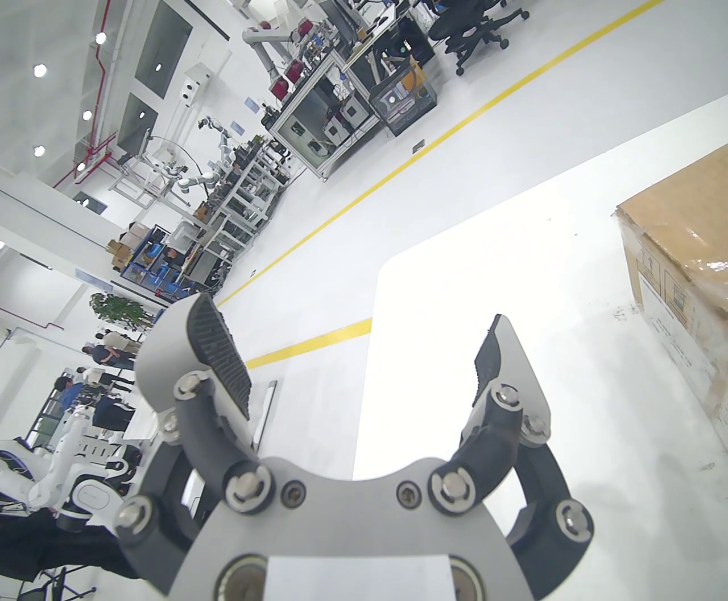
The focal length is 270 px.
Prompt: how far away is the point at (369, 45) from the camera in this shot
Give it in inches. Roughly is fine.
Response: About 87 inches.

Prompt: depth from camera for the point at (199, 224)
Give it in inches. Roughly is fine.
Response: Looks like 182 inches.

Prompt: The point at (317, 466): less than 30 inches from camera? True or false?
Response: false

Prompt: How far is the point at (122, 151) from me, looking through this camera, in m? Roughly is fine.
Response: I'd say 5.71 meters.

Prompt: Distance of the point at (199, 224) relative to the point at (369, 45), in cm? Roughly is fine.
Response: Around 381 centimeters, point to point.

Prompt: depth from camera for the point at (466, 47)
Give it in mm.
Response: Maybe 2191 millimeters.

